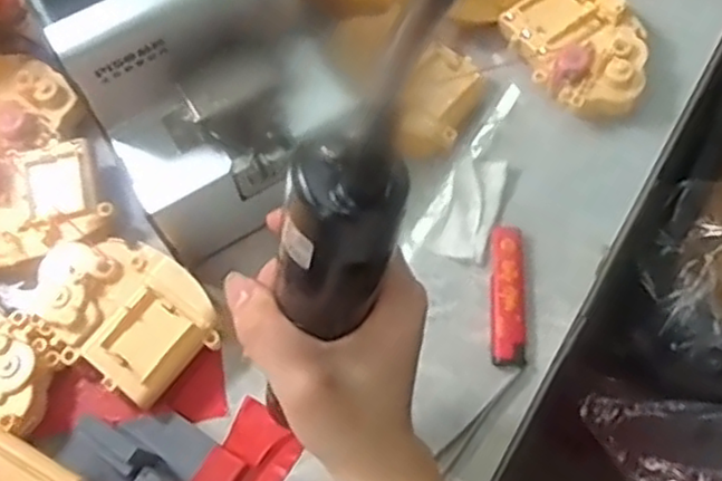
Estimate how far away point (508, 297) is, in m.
0.423
